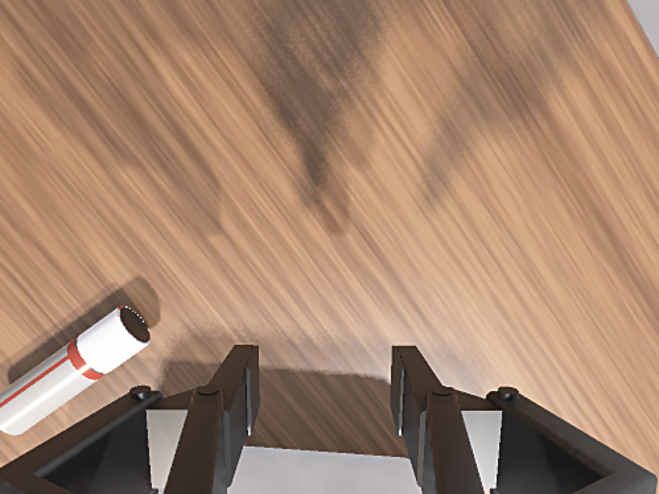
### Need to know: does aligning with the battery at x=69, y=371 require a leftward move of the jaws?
yes

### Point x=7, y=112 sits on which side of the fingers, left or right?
For point x=7, y=112, it's left.

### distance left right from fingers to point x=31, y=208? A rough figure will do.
Maybe 11 centimetres to the left.

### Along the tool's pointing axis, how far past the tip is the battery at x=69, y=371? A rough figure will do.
Roughly 4 centimetres ahead of the tips.

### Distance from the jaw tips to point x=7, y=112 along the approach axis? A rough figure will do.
6 centimetres in the pointing direction.

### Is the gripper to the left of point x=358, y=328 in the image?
yes

